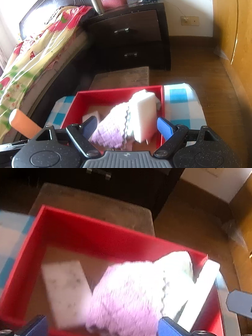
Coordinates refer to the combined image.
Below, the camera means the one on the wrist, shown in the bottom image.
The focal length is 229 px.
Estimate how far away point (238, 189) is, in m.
1.030
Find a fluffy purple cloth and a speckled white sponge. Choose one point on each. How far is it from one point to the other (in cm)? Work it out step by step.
Fluffy purple cloth: at (123, 303), depth ≈ 28.3 cm
Speckled white sponge: at (65, 291), depth ≈ 29.2 cm
Difference in the image plane ≈ 7.5 cm
Depth difference = 29.2 − 28.3 = 0.9 cm
Distance = √(difference in the image plane² + depth difference²) = √(7.5² + 0.9²) = 7.6 cm
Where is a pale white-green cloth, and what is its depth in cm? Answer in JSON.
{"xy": [175, 266], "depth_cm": 30.8}
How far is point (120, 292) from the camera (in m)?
0.291
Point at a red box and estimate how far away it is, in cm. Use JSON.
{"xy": [32, 260], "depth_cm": 29.5}
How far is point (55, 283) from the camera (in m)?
0.295
